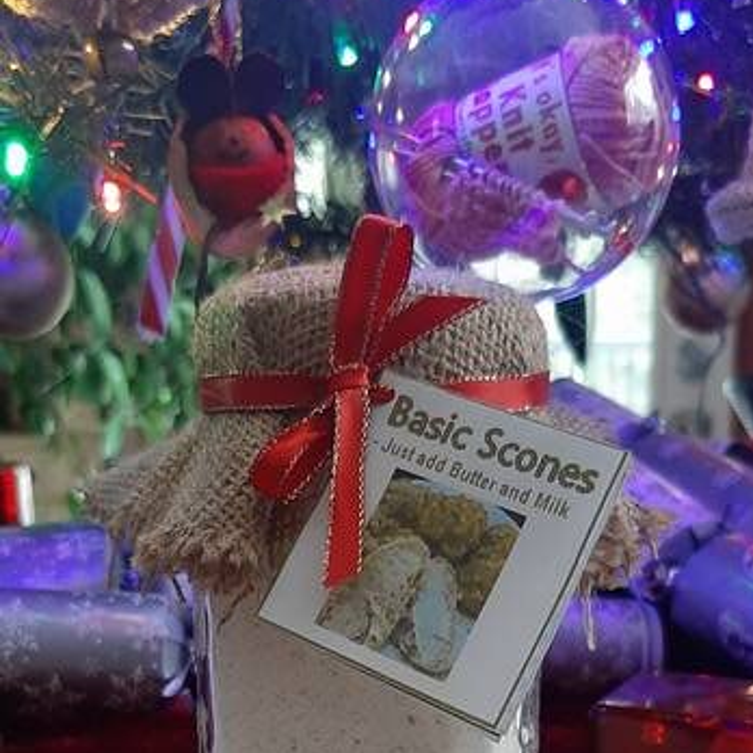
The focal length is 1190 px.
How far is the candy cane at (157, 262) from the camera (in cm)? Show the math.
Opposite edges: (175, 194), (144, 338)
Real size: about 11.2 cm
Size in the image = sqrt((175 - 144)^2 + (338 - 194)^2) = 147 px
Depth = focal length * real size / size in the image = 1190 * 11.2 / 147 = 90.7 cm
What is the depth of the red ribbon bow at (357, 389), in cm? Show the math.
Opposite edges: (263, 499), (479, 297)
Real size: about 10.7 cm
Size in the image = sqrt((479 - 263)^2 + (499 - 297)^2) = 296 px
Depth = focal length * real size / size in the image = 1190 * 10.7 / 296 = 43.0 cm
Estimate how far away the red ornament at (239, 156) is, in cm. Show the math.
Opposite edges: (245, 56), (245, 258)
Real size: about 13.8 cm
Size in the image = 258 - 56 = 202 px
Depth = focal length * real size / size in the image = 1190 * 13.8 / 202 = 81.3 cm
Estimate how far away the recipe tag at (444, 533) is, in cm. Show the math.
Opposite edges: (541, 417), (404, 691)
Real size: about 10.8 cm
Size in the image = sqrt((541 - 404)^2 + (691 - 417)^2) = 306 px
Depth = focal length * real size / size in the image = 1190 * 10.8 / 306 = 42.0 cm
